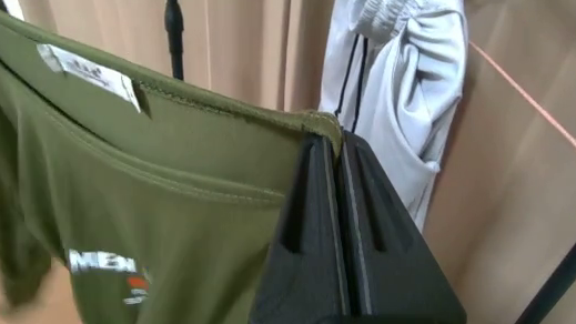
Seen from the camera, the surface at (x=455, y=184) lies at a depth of 25.7 inches.
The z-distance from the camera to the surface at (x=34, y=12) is 46.0 inches.
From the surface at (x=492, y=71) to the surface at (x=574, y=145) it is 6.5 inches.
